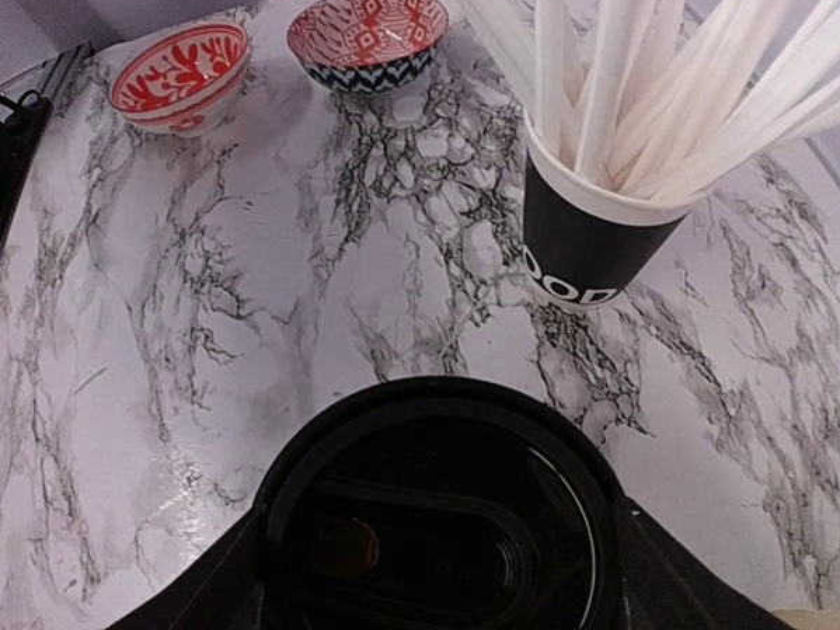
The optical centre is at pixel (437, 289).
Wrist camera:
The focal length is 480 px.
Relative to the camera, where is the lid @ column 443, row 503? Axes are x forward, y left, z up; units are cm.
(9.0, -0.1, -4.2)

